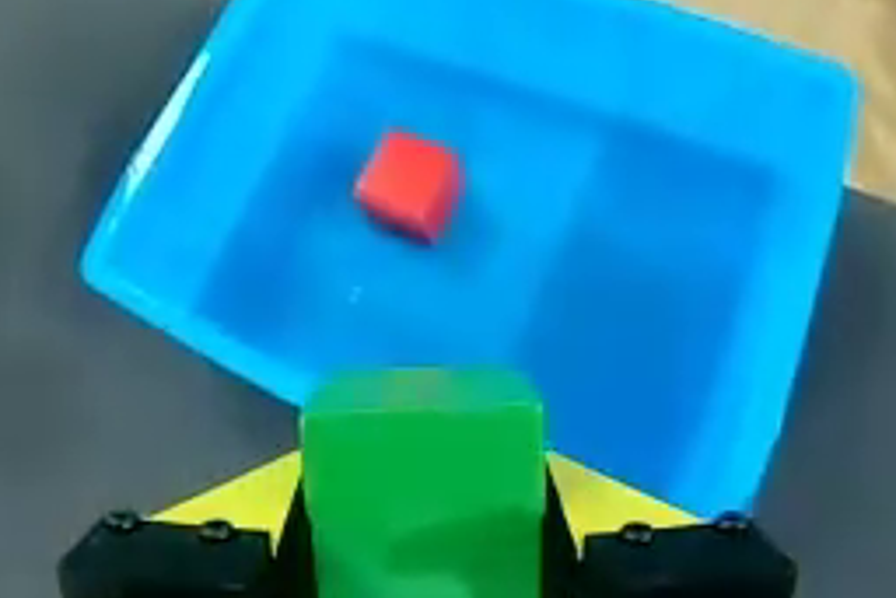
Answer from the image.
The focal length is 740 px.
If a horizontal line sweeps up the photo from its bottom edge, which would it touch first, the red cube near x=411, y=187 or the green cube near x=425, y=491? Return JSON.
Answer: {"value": "the green cube"}
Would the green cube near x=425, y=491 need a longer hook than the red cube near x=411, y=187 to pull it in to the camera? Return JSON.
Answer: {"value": "no"}
